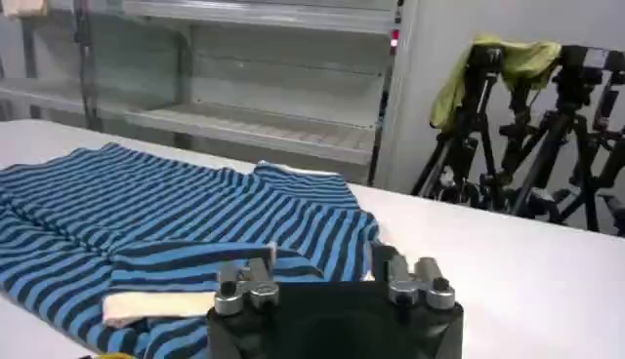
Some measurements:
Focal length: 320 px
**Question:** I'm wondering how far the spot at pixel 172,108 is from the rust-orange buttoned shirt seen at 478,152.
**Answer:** I can't find the rust-orange buttoned shirt in this picture.

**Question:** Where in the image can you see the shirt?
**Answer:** 175,211

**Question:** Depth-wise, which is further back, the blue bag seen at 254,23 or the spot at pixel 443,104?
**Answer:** This image doesn't seem to have a blue bag in it.

